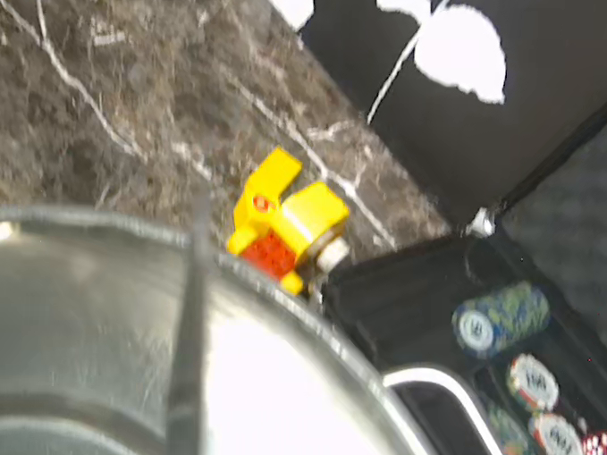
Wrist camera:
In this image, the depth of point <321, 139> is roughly 63.0 cm.
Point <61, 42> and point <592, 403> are 52.8 cm apart.
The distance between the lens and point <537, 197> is 57.0 cm.
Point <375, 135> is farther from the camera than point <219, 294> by 42.4 cm.
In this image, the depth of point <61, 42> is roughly 53.4 cm.
